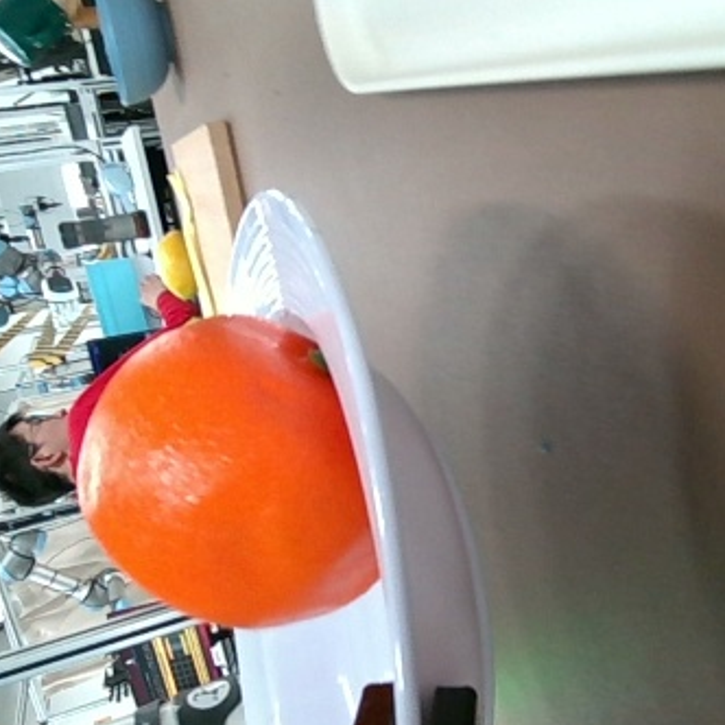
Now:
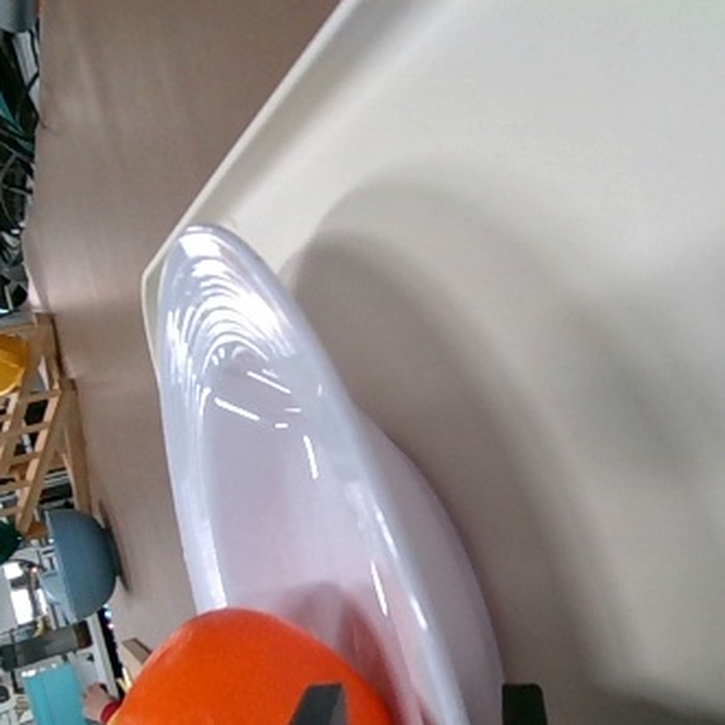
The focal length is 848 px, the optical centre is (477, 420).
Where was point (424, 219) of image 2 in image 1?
out of view
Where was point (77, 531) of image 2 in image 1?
out of view
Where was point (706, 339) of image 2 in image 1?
out of view
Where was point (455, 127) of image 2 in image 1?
out of view
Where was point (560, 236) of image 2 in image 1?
out of view
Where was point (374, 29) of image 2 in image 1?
out of view
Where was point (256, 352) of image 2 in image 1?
out of view
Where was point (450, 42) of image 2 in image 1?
out of view
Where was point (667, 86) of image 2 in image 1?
out of view
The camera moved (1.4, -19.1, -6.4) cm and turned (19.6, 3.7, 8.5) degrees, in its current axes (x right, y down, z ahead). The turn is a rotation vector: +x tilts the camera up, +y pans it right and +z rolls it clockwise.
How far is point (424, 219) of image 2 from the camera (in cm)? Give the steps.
Same point in image 1: out of view, so can't triangulate
Depth by eye ~ 17.6 cm
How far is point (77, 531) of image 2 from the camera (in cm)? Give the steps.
Same point in image 1: out of view, so can't triangulate
Depth by eye ~ 94.4 cm
